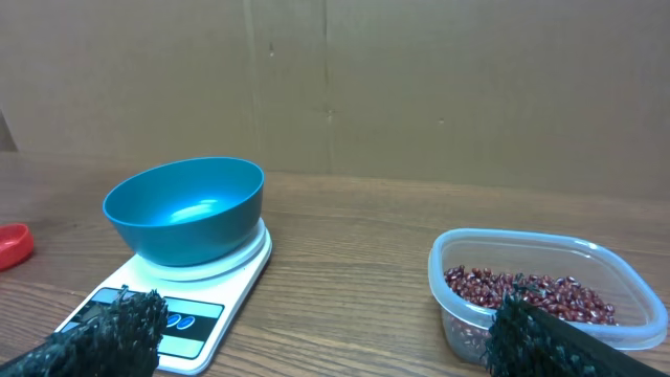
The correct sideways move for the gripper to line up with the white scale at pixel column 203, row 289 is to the left.
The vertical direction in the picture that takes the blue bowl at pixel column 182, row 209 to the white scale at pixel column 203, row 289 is down.
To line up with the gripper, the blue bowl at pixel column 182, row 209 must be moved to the right in this image.
